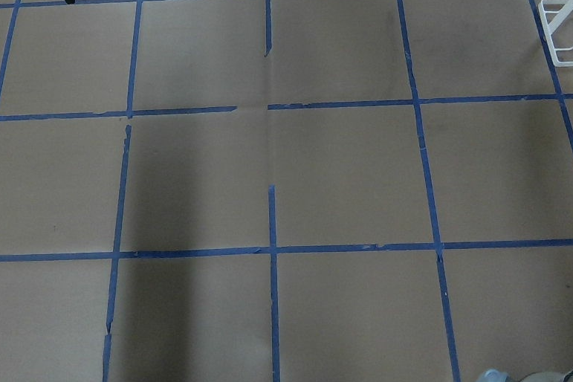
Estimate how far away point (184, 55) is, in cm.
93.8
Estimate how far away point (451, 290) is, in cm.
74.7
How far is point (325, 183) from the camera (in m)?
0.827
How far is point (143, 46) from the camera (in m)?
0.947
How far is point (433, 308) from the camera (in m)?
0.741
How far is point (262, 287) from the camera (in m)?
0.763
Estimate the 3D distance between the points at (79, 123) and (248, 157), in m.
0.303
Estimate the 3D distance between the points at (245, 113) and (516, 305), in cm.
49.7
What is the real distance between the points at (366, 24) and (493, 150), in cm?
30.6
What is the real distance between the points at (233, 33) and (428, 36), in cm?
34.8
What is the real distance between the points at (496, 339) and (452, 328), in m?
0.060
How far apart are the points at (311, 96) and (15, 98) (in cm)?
51.8
